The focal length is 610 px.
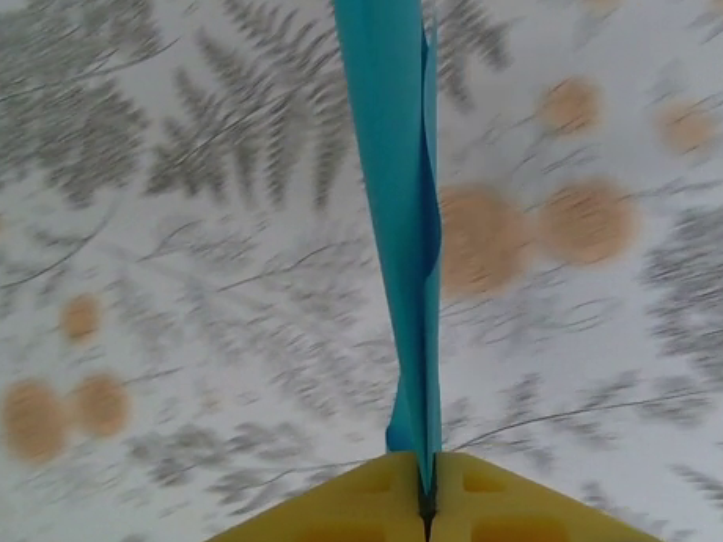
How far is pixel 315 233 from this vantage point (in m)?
0.236

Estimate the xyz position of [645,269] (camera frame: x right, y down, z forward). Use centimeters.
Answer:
(9.2, 0.0, 19.2)

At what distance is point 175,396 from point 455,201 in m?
0.142

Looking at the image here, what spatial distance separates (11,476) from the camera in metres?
0.297

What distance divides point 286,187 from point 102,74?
0.339ft

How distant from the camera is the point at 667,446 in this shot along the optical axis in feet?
0.626

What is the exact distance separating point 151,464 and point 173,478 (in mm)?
12

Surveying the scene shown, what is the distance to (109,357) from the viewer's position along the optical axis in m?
0.274

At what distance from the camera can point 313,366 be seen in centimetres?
23.8

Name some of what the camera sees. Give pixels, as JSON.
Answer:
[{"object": "folded turquoise sheet", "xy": [387, 117]}]

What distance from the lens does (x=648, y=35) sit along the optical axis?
0.622 ft

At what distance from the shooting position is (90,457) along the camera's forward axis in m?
0.279

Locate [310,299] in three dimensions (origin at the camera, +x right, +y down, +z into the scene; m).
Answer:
(-0.019, 0.011, 0.238)

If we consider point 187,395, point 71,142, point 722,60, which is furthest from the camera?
point 71,142

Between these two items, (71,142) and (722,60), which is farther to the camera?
(71,142)

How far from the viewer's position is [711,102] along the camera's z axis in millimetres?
183

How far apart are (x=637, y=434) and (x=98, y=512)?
228 mm

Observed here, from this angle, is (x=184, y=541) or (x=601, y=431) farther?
(x=184, y=541)
